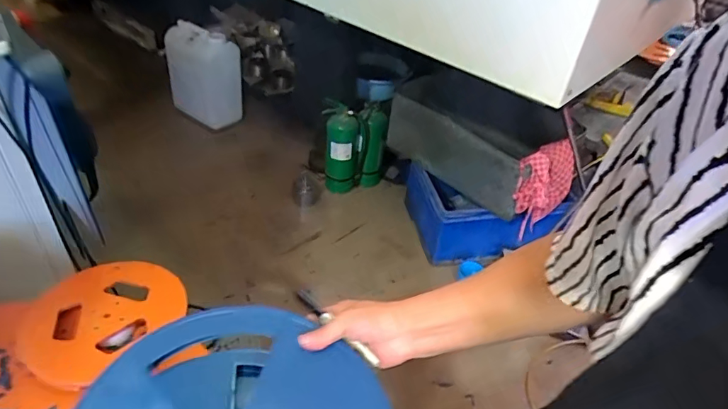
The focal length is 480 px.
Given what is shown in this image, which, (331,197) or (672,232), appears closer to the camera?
(672,232)

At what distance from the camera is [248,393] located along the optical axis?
0.483 meters

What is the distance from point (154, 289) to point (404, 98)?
3.236ft

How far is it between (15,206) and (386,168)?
4.134ft

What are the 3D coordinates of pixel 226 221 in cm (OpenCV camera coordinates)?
(-52.8, 6.7, 184.4)

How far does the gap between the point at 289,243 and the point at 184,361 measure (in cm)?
153.3

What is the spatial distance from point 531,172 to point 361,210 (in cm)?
69.5

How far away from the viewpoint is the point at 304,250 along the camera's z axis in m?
1.679

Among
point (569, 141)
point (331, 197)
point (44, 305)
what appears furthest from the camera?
point (331, 197)

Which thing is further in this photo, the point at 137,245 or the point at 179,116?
the point at 179,116

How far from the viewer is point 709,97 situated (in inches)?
9.11

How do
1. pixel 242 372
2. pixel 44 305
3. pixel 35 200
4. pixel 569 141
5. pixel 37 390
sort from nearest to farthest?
pixel 242 372
pixel 37 390
pixel 44 305
pixel 35 200
pixel 569 141

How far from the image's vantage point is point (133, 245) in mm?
1629

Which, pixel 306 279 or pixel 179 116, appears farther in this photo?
pixel 179 116

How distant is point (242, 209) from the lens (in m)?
1.891

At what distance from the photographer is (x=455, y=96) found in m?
1.641

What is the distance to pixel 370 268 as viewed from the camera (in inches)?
64.55

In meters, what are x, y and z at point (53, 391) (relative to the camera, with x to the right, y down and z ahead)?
(-0.499, 0.301, 0.769)

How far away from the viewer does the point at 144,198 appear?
1.632m

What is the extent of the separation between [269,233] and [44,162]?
38.55 inches

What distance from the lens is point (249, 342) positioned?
50.5 cm

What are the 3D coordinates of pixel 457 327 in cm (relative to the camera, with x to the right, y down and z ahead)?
(9.0, 11.9, 46.3)

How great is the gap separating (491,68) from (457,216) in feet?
2.188
